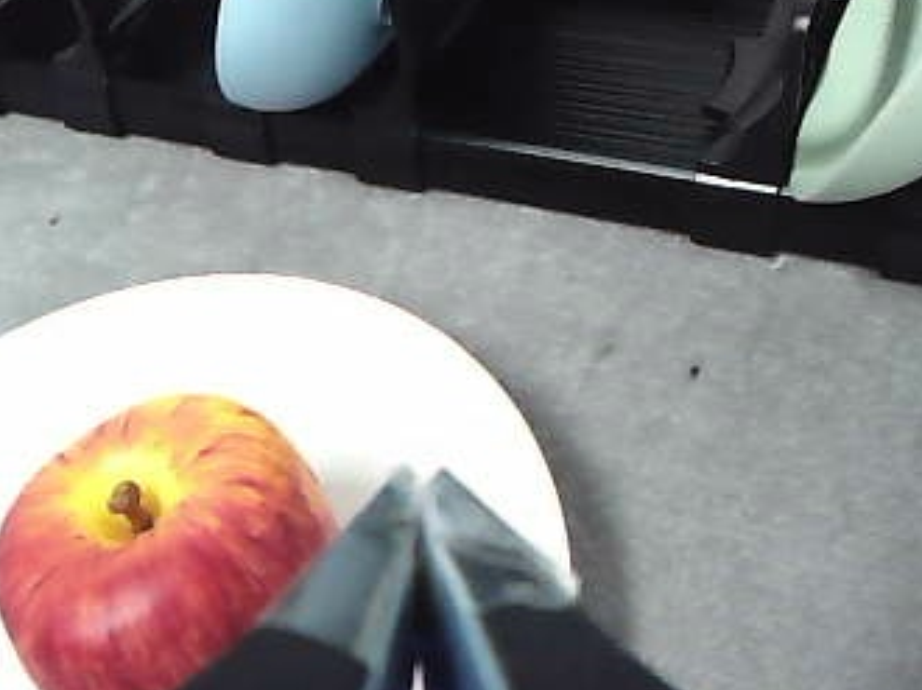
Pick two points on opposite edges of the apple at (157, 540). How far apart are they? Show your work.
Real size ≈ 6.4 cm
Edges: (18, 652), (284, 439)
Size in pixels = √((284 - 18)² + (652 - 439)²) = 341 px
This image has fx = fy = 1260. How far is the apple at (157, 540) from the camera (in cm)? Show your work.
Depth = focal length · real size / size in pixels = 1260 · 6.4 / 341 = 23.6 cm
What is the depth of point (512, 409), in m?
0.30
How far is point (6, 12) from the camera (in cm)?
45.1
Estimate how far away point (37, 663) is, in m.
0.24
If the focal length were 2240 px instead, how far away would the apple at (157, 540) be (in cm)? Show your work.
Depth = focal length · real size / size in pixels = 2240 · 6.4 / 341 = 42.0 cm
